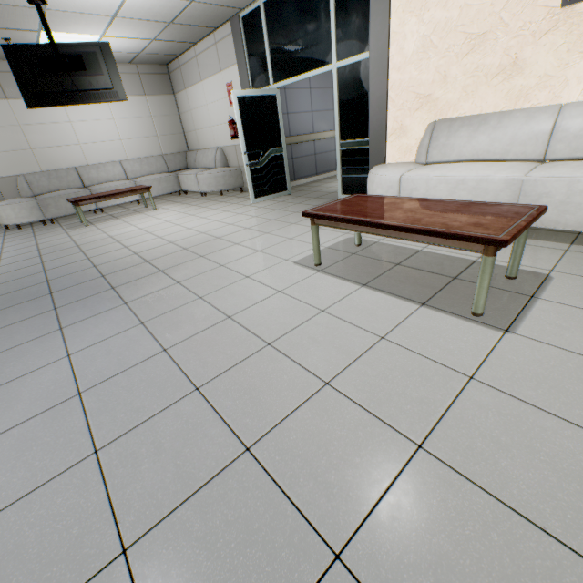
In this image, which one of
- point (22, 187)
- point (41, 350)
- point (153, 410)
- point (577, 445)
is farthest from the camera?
point (22, 187)

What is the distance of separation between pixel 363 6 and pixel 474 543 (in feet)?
18.2

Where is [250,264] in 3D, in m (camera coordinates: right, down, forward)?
(-0.43, -0.29, 3.11)

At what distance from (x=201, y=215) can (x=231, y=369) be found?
4645mm

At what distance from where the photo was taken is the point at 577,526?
892mm

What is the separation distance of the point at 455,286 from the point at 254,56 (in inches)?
239

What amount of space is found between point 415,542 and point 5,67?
1016 centimetres

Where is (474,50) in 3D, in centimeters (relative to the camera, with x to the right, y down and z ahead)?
(201, -266, 321)

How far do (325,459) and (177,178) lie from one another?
887 centimetres

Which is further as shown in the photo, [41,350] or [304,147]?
[304,147]

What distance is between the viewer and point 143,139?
831cm

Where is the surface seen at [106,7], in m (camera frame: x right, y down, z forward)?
(-2.95, -4.52, 4.64)

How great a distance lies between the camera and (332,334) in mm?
1874

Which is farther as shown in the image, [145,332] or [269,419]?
[145,332]

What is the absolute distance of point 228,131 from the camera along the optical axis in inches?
286

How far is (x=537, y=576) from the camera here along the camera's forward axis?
0.81 metres

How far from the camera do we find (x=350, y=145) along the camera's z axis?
489cm

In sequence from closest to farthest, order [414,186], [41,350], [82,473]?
[82,473]
[41,350]
[414,186]

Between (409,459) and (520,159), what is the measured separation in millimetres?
3397

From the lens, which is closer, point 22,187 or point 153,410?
point 153,410

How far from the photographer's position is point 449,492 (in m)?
1.01

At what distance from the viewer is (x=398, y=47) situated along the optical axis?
148 inches

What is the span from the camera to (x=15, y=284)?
3.44m
